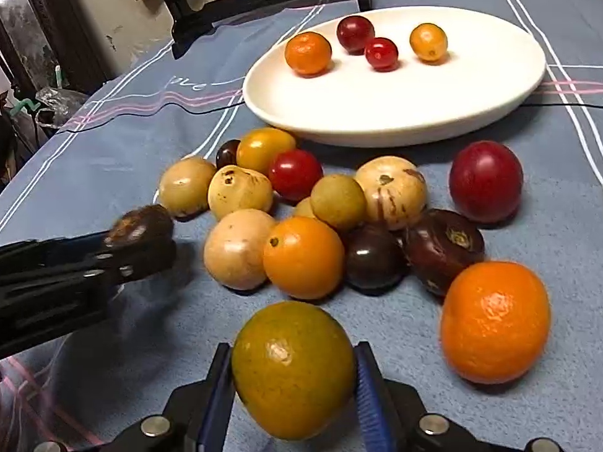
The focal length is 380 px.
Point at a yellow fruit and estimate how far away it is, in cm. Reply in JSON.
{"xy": [292, 354], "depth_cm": 10.3}
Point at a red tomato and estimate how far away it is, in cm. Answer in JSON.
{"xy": [295, 169], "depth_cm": 21.9}
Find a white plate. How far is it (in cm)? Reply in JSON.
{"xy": [354, 105], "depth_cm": 28.0}
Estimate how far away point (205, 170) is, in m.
0.249
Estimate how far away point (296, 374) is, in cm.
10.1
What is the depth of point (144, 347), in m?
0.192
